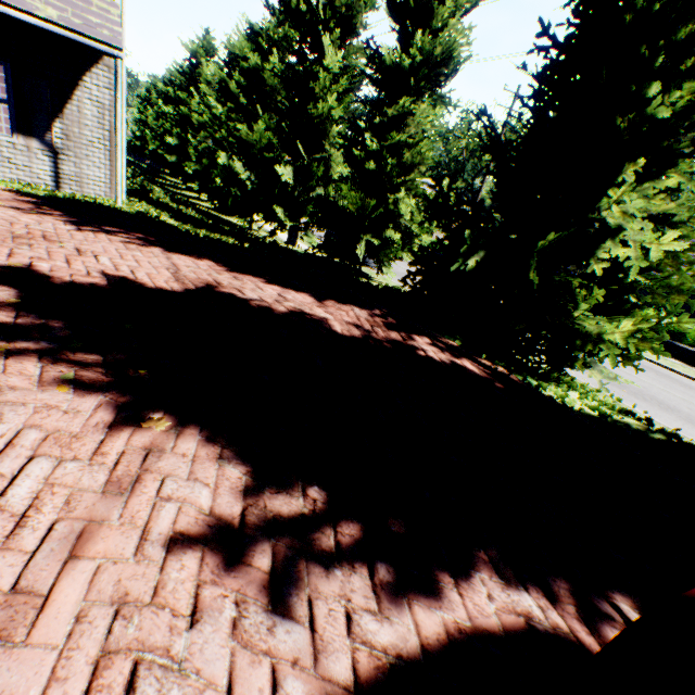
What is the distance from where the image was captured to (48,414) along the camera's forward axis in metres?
2.12

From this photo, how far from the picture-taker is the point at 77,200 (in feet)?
26.9

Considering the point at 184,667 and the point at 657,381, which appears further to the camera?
the point at 657,381

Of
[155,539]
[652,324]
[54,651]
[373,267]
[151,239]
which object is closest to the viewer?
[54,651]

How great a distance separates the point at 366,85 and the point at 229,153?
40.0 feet

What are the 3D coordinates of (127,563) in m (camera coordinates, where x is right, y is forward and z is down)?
(-1.05, 1.66, 1.03)

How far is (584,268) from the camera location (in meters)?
7.16

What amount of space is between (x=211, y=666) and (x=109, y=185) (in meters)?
11.7

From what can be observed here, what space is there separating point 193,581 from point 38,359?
2.03 metres

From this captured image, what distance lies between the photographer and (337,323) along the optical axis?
16.3 ft

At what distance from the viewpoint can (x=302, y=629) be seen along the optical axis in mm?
1667

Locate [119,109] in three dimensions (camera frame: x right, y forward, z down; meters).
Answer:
(-5.37, 8.20, -5.62)

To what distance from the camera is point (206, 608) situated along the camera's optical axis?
161 cm

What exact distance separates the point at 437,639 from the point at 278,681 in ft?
2.76

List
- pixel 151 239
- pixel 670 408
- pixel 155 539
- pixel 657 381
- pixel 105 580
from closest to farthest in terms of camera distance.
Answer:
pixel 105 580
pixel 155 539
pixel 151 239
pixel 670 408
pixel 657 381

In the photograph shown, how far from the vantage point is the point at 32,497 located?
173 cm

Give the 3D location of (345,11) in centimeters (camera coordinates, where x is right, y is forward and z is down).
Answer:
(-6, 1191, -1152)

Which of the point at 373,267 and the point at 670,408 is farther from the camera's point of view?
the point at 373,267

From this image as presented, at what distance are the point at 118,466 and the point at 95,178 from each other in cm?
1057

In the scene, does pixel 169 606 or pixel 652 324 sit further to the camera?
pixel 652 324

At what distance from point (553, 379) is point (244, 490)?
5.83 metres

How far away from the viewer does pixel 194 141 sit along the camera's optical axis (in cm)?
2573

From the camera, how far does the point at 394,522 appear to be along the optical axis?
2.35 metres
